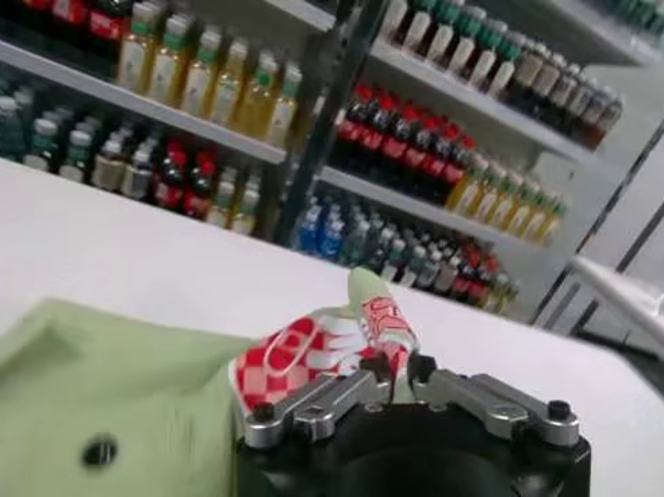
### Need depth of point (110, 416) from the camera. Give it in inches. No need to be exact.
~11 in

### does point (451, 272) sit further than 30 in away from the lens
Yes

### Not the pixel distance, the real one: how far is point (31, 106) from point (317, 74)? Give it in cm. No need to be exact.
~71 cm

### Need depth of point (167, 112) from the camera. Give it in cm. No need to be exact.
~114 cm

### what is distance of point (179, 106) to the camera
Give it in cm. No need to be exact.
~117 cm

